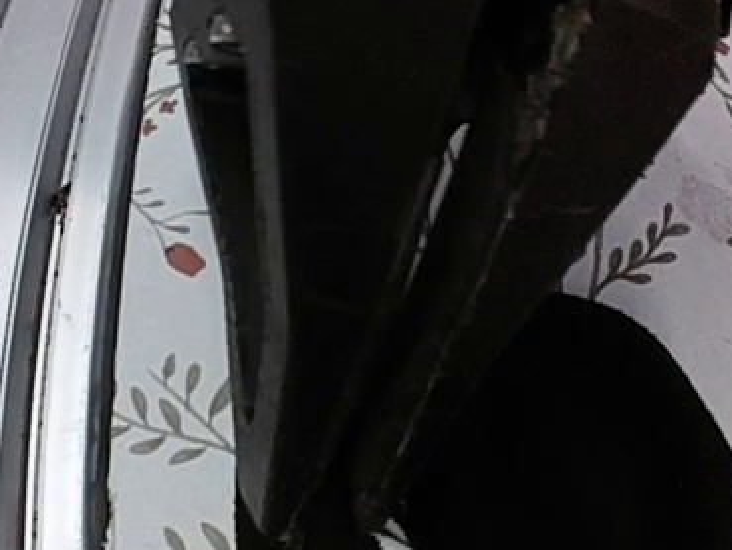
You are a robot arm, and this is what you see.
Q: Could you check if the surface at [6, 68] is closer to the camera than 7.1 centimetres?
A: no
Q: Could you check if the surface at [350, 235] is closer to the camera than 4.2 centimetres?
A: no
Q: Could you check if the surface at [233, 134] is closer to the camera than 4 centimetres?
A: no
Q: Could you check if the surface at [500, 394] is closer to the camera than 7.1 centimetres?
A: no
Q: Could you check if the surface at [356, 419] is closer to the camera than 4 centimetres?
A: no
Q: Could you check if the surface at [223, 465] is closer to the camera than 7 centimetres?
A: no
